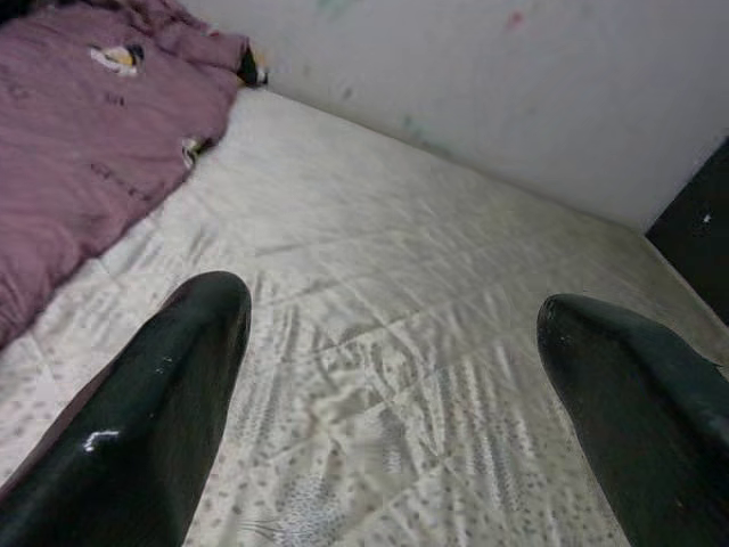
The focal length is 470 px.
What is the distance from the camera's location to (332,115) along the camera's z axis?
1292mm

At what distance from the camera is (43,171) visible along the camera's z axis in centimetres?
62.7

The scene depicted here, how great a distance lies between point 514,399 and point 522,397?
0.66 inches

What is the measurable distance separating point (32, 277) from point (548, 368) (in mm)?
552

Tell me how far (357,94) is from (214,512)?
1149mm

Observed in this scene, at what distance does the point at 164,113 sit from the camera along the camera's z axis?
870mm

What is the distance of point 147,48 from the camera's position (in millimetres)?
1034

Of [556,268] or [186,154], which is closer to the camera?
[186,154]

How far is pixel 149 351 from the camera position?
6.8 centimetres

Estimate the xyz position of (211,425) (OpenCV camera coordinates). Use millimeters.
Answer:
(-28, 27, 81)

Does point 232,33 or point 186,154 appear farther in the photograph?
point 232,33

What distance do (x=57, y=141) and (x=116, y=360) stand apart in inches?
31.13

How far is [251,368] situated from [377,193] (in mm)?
581

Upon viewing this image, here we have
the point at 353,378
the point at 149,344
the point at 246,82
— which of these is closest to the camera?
the point at 149,344

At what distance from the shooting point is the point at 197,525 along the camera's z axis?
385 millimetres

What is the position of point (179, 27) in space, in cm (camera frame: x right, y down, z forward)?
(-46.1, -60.5, 112.5)

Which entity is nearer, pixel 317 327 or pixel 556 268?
pixel 317 327

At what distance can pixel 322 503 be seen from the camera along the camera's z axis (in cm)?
43.8

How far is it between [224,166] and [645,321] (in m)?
0.869

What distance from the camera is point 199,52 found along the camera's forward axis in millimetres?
1103

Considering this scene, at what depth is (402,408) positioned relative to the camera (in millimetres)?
565

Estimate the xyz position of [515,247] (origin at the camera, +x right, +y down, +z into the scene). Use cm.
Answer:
(33.9, -6.2, 106.3)

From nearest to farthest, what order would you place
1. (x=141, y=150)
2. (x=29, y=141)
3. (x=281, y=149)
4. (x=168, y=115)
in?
(x=29, y=141) < (x=141, y=150) < (x=168, y=115) < (x=281, y=149)
